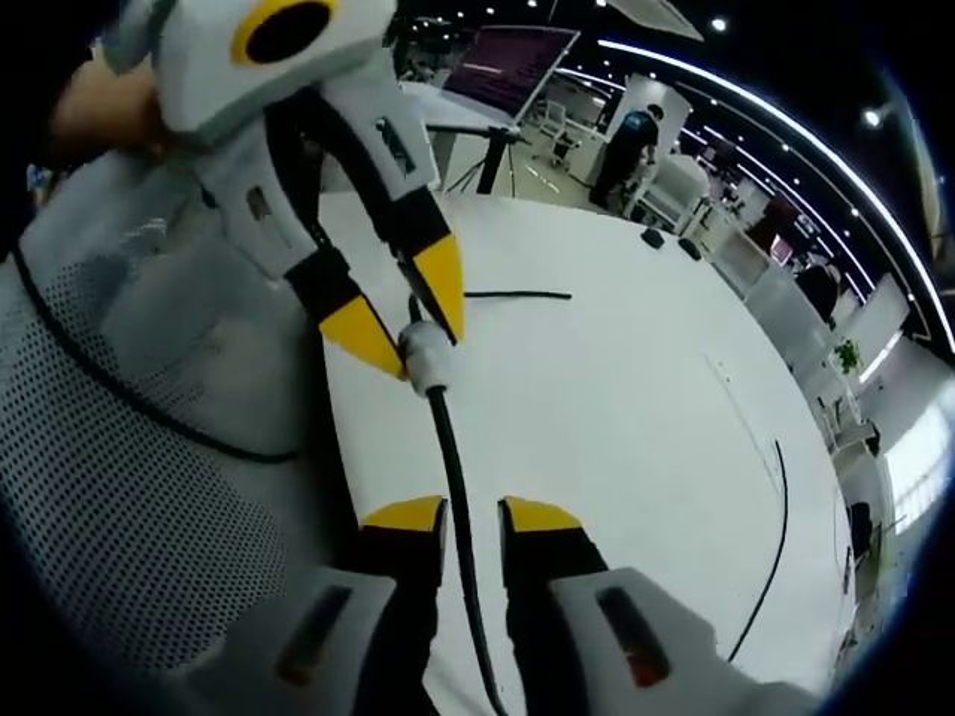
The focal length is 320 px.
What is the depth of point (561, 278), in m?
0.46
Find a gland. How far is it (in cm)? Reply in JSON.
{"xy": [423, 355], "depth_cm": 11.9}
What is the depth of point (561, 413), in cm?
30.0
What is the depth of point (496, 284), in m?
0.40
